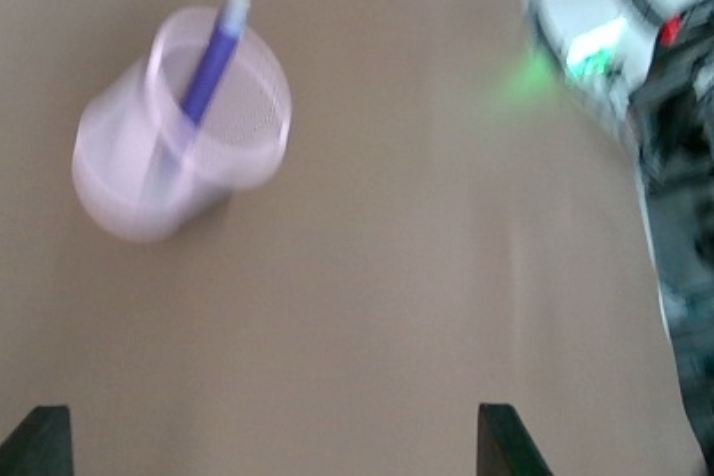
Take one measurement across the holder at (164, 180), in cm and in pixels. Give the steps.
True size: about 14.0 cm
Edges: (101, 226), (266, 47)
Apparent size = sqrt((266 - 101)^2 + (226 - 47)^2) = 243 px
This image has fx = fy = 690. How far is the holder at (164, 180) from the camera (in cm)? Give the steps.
Distance = focal length * true size / apparent size = 690 * 14.0 / 243 = 39.8 cm
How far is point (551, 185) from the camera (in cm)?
80.7
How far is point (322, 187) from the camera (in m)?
0.54
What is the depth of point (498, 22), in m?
0.90
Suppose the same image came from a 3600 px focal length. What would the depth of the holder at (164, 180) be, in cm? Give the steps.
Distance = focal length * true size / apparent size = 3600 * 14.0 / 243 = 207.4 cm
